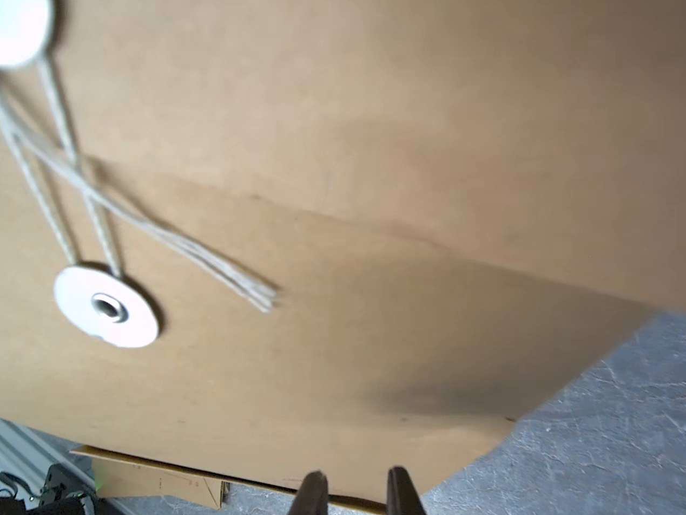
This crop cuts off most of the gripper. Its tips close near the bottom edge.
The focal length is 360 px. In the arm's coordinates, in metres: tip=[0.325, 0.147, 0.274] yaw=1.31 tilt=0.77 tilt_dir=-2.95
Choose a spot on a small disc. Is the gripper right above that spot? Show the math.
Small disc: at (105, 307)
Where the gripper would land: (412, 461)
Error right in the image ≈ -0.053 m
Error up in the image ≈ 0.046 m
Image right, in the arm's axes = (cos(yaw), sin(yaw)) = (cos(1.31), sin(1.31)) = (0.258, 0.966)
Image up, in the arm's axes = (-sin(yaw), cos(yaw)) = (-0.966, 0.258)
Move = error right × image right + error up × image up = -0.053 × (0.258, 0.966) + 0.046 × (-0.966, 0.258) = (-0.058, -0.039) m
New position = tip + move = (0.325, 0.147) + (-0.058, -0.039) = (0.267, 0.108) m
Length of the move = √((-0.058)² + (-0.039)²) = 0.070 m
Lined up (within 0.02 m)? 0.070 ≥ 0.02, so no
